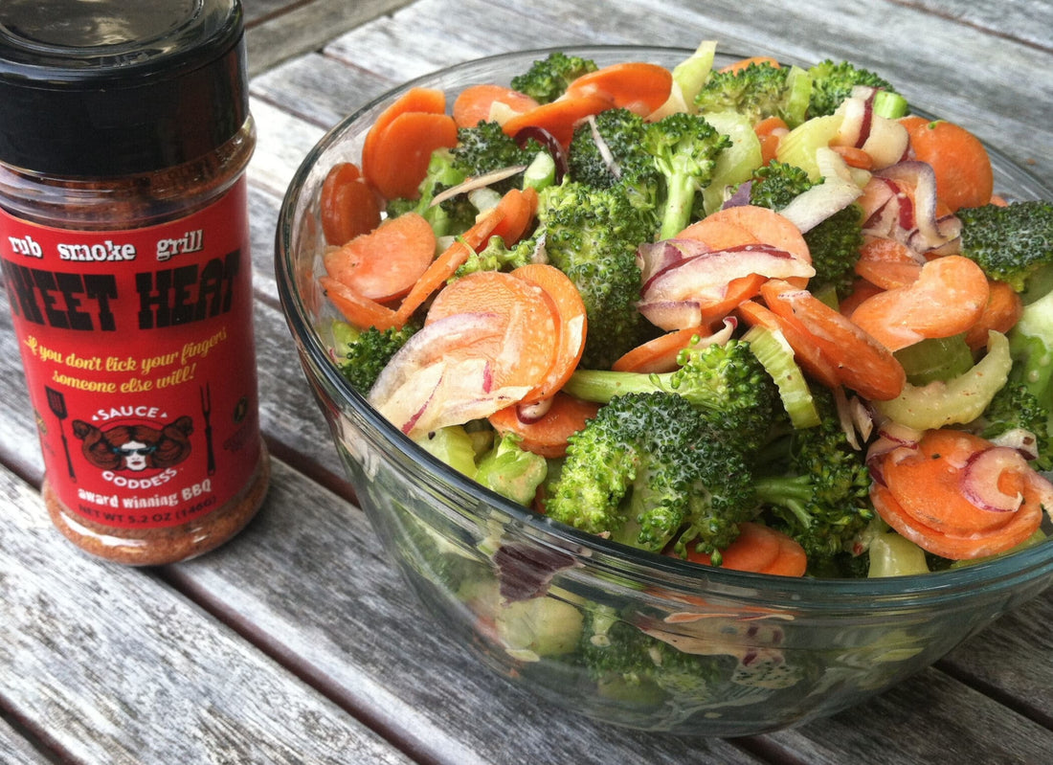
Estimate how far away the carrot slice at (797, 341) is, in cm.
26.0
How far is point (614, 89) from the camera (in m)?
0.336
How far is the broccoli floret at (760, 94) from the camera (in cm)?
34.6
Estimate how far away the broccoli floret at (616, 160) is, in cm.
31.9
